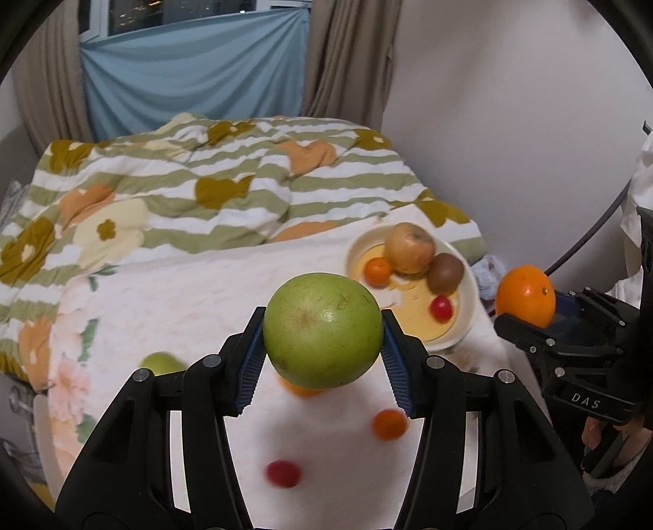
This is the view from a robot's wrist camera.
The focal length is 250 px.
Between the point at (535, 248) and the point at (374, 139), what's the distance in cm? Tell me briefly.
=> Roughly 79.5 cm in a straight line.
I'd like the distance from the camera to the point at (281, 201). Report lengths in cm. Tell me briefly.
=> Close to 66.3 cm.
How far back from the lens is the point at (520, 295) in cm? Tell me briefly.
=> About 13.2 cm from the camera.
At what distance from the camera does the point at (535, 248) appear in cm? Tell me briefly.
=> The camera is 57.8 cm from the point at (535, 248).
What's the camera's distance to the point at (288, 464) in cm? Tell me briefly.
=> Roughly 16.7 cm.
